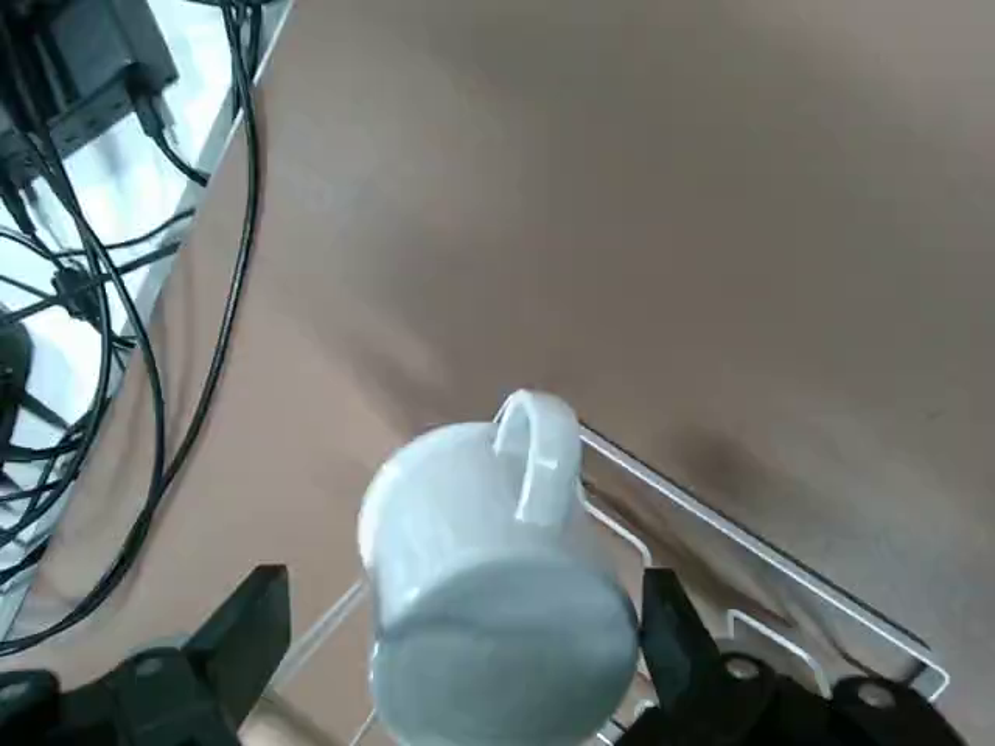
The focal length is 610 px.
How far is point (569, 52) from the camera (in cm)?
26.8
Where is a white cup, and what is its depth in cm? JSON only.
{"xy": [506, 645], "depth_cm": 13.1}
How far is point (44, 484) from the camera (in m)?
0.394
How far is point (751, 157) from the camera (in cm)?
25.5
